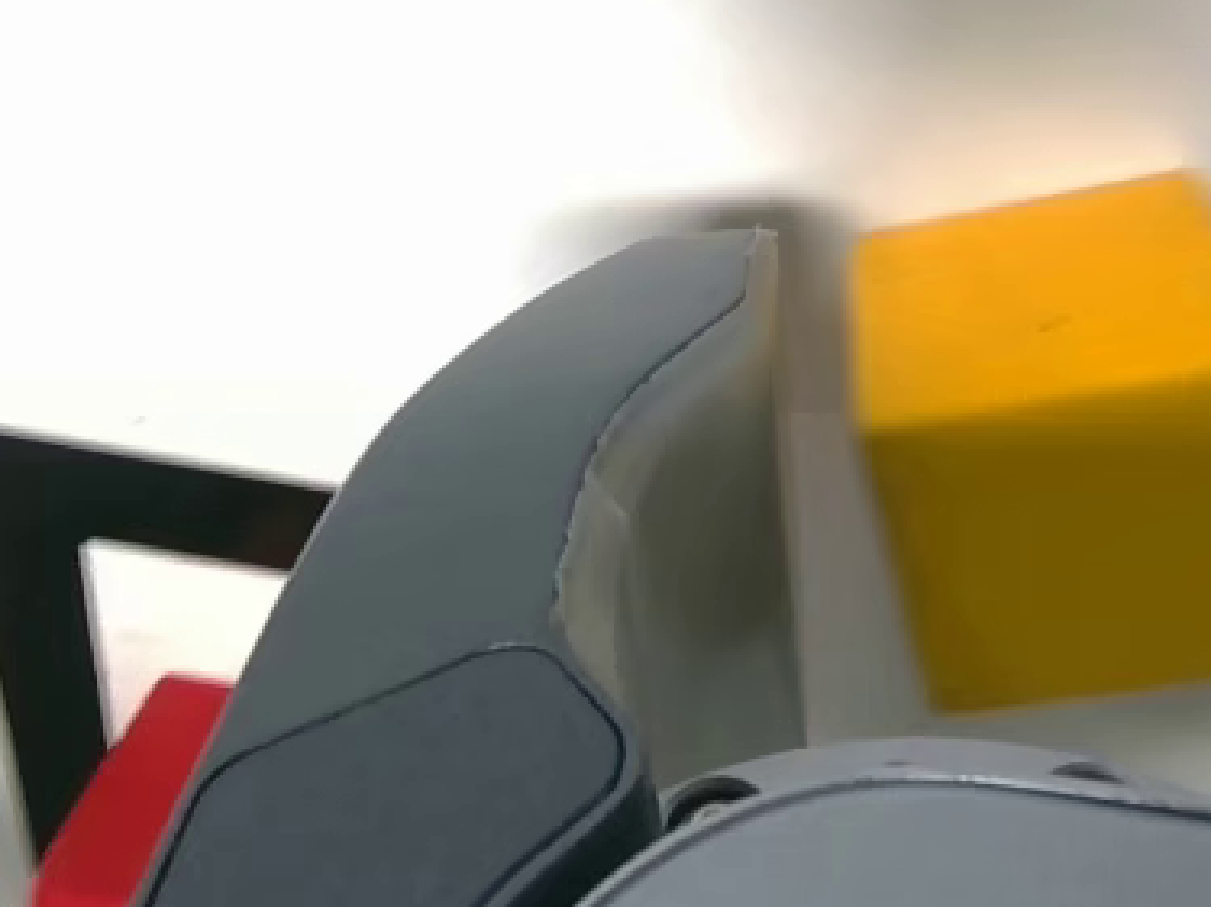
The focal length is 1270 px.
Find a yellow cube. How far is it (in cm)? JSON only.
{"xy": [1073, 430], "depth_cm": 11.3}
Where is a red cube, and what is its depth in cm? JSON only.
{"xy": [124, 834], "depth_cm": 17.2}
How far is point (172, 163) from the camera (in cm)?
15.1
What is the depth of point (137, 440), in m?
0.17
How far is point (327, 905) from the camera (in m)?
0.06
